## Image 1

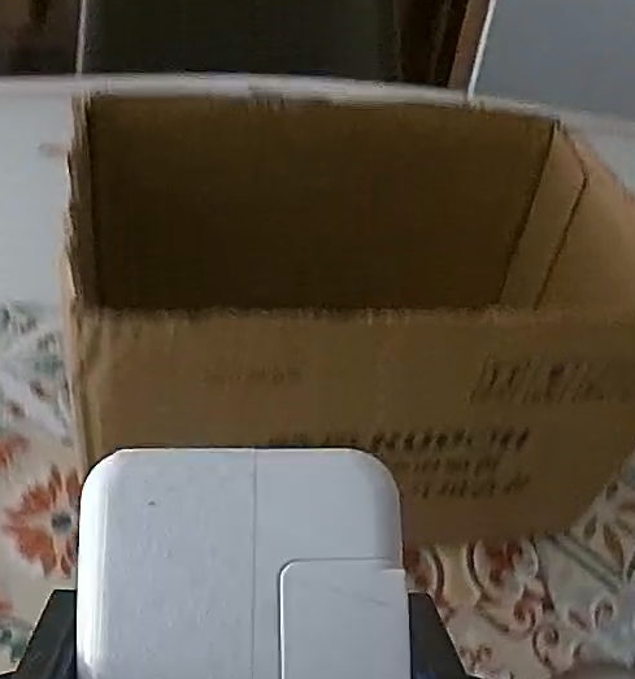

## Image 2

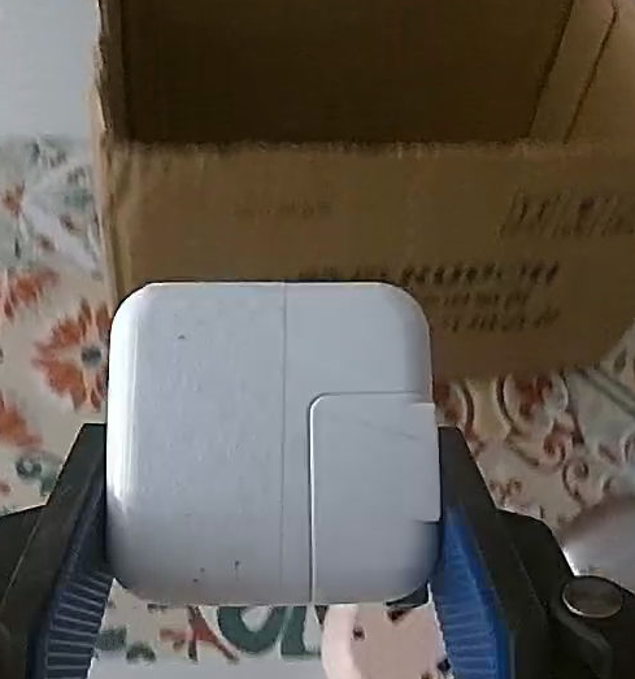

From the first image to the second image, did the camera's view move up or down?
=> Down
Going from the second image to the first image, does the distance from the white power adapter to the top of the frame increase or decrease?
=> Increase
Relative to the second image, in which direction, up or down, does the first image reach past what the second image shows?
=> Up
